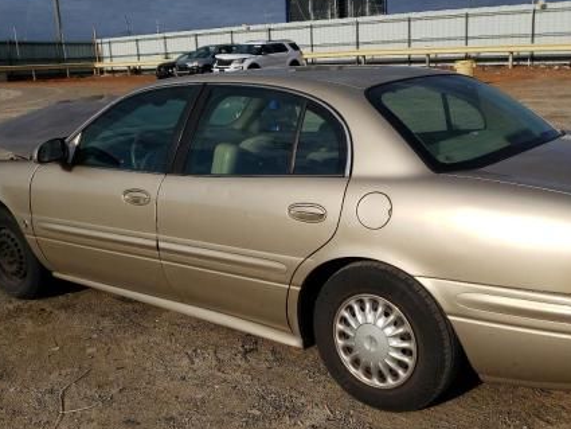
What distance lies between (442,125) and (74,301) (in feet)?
9.33

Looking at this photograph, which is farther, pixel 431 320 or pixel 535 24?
pixel 535 24

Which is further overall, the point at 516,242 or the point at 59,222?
the point at 59,222

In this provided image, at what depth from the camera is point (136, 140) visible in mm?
4059

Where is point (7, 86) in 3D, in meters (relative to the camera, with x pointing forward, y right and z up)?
(38.19, -14.91, 6.84)

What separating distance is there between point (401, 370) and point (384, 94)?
129 centimetres

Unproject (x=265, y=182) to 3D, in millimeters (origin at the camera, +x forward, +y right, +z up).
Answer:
(3307, -95, 154)

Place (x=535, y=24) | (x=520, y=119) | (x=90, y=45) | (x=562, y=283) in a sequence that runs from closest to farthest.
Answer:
1. (x=562, y=283)
2. (x=520, y=119)
3. (x=535, y=24)
4. (x=90, y=45)

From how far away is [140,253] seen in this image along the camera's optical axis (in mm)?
3866

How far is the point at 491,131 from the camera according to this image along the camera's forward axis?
3.44 m

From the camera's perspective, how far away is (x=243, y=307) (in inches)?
138

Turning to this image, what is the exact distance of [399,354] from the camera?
2.94 m

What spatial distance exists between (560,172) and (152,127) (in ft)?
7.46

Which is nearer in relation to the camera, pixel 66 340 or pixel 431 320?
pixel 431 320

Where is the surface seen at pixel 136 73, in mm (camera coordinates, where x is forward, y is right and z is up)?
(46961, -9924, 9406)

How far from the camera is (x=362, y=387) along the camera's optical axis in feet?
10.2

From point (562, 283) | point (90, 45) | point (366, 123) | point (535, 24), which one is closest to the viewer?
point (562, 283)

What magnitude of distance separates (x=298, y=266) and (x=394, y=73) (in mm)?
1224

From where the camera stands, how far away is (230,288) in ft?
11.5

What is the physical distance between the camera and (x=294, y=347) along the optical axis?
3.61 metres

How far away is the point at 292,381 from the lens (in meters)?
3.46

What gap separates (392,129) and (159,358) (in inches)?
72.5

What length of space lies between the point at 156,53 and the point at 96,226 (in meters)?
47.0
